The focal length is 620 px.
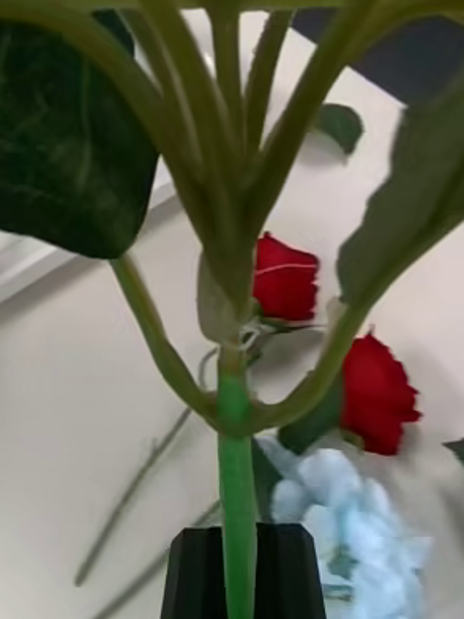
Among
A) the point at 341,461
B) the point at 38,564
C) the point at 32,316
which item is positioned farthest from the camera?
the point at 32,316

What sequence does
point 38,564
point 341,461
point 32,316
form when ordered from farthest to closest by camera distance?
1. point 32,316
2. point 38,564
3. point 341,461

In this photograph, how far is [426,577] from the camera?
433 millimetres

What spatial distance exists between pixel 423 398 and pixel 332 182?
0.244 metres

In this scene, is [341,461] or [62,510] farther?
[62,510]

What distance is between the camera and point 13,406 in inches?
22.69

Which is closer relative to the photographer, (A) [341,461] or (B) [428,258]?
(A) [341,461]

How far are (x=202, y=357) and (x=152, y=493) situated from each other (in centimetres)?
12.0

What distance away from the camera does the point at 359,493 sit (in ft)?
1.307

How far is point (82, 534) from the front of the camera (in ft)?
1.646

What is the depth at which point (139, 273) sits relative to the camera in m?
0.601

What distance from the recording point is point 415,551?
0.406 meters

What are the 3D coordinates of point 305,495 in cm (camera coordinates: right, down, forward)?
(4.7, 11.8, 41.6)

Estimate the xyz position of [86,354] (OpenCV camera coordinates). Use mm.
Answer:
(-136, 41, 587)

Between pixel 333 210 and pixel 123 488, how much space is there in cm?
31.7

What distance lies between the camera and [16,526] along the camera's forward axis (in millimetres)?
518

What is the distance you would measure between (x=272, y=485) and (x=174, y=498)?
0.109m

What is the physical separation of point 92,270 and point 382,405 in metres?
0.333

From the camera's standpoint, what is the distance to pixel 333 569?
1.256ft

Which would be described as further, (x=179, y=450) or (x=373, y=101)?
(x=373, y=101)

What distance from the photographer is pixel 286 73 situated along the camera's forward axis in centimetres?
72.3

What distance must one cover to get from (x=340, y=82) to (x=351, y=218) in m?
0.203

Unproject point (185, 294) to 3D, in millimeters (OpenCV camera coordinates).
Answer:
(-44, -15, 596)
